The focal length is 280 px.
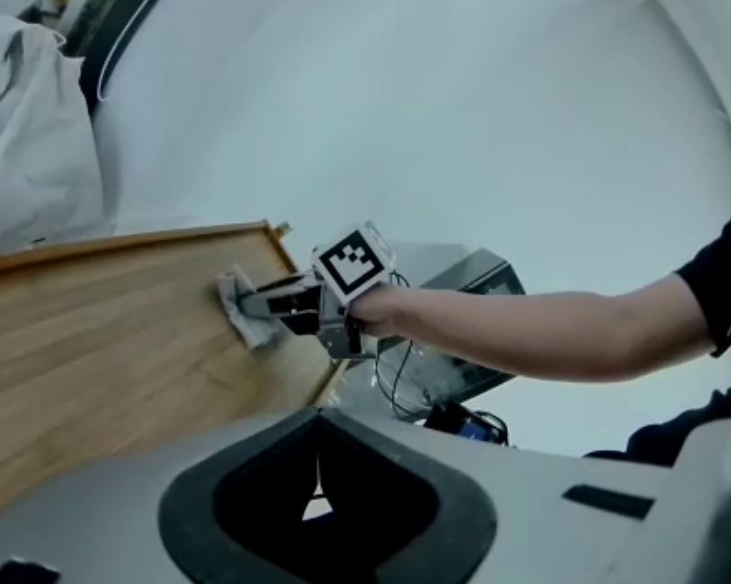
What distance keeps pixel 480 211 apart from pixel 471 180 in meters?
0.144

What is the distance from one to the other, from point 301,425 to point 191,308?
24.8 centimetres

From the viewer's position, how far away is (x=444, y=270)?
131.4cm

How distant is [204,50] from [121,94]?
0.200 meters

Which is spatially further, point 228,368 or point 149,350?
point 228,368

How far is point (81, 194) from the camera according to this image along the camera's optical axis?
0.239 meters

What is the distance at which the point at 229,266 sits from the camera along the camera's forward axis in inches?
13.87

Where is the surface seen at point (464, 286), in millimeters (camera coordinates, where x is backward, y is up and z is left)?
(-940, 17, -336)

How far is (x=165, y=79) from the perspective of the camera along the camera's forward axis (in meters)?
0.280

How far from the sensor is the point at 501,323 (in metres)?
0.295

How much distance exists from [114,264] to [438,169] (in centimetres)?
122.0

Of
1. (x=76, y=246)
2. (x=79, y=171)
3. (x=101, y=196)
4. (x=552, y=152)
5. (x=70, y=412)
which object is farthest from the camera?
(x=552, y=152)

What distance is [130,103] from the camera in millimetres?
298

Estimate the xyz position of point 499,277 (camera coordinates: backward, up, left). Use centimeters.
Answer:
(-88.7, 4.4, -43.6)

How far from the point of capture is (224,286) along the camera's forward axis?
1.017 feet

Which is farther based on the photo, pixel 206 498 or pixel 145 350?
pixel 145 350

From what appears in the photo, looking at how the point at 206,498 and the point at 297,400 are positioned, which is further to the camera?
the point at 297,400

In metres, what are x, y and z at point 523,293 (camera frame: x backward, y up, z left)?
(-0.905, -0.010, -0.532)

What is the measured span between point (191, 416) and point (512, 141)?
1.395m

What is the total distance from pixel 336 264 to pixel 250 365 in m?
0.162

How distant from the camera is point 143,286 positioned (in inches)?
8.78

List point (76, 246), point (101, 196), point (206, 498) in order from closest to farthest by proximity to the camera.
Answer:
1. point (206, 498)
2. point (76, 246)
3. point (101, 196)

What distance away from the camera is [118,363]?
17.4 cm
